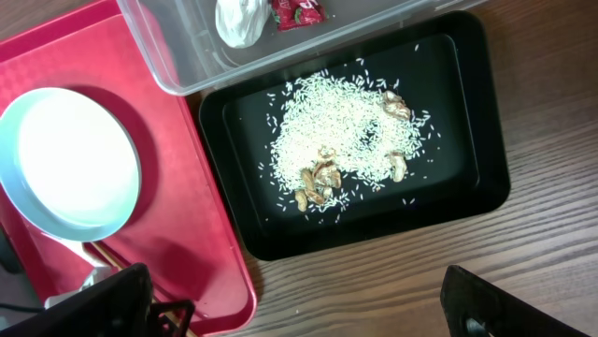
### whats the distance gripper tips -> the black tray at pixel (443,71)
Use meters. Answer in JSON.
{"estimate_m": 0.28}

